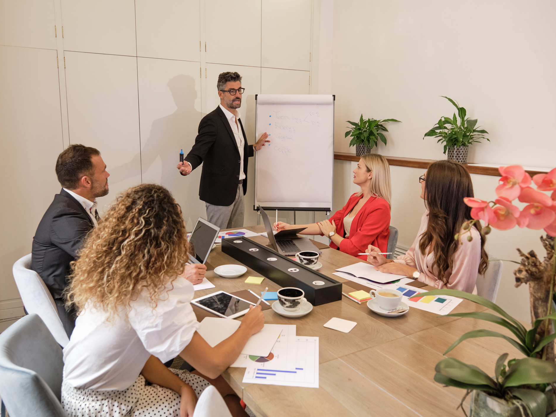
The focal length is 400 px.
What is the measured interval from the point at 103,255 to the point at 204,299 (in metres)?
0.54

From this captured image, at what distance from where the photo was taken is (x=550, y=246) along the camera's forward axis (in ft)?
2.69

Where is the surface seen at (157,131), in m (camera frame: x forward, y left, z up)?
(3.75, 1.12, 0.71)

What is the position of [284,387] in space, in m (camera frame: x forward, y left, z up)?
(1.05, -0.02, -0.46)

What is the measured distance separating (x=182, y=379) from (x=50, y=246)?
0.97 m

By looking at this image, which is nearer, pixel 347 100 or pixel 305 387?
pixel 305 387

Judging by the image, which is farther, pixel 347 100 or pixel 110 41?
pixel 347 100

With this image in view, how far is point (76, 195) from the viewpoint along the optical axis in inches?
81.1

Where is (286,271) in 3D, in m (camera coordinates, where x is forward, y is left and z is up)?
(1.74, -0.04, -0.27)

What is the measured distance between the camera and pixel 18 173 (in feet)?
10.7

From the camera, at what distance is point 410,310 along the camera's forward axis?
1502 millimetres

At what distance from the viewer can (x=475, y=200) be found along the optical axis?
2.43 feet

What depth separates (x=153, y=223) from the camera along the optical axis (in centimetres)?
117

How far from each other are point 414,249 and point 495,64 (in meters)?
1.70

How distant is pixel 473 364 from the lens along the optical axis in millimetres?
1135

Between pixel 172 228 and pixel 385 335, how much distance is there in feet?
2.50

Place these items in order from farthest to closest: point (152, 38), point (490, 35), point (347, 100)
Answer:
point (347, 100) → point (152, 38) → point (490, 35)

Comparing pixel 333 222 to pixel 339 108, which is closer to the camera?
pixel 333 222

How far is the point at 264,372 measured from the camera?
1.12m

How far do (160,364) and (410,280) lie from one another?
1120 millimetres

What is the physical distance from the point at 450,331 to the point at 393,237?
4.18 ft

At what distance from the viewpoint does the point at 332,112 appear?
159 inches

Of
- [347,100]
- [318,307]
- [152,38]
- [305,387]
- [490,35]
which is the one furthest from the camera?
[347,100]
